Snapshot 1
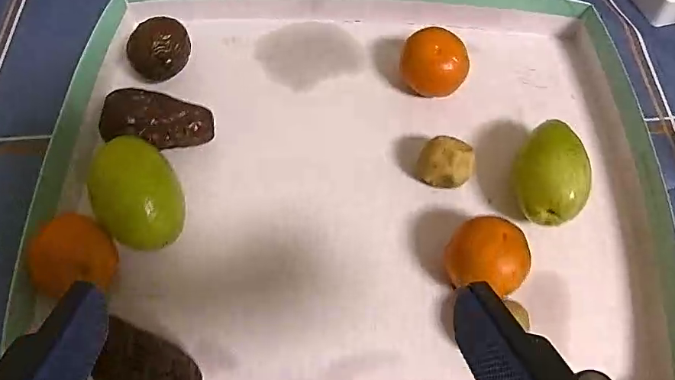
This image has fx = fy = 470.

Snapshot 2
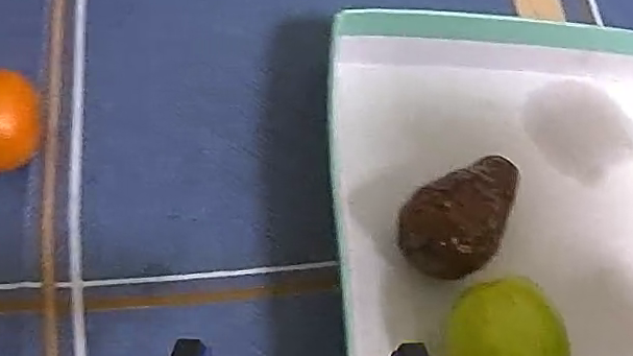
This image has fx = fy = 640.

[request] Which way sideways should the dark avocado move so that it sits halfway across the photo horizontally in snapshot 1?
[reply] right
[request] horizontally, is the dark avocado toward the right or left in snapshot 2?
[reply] right
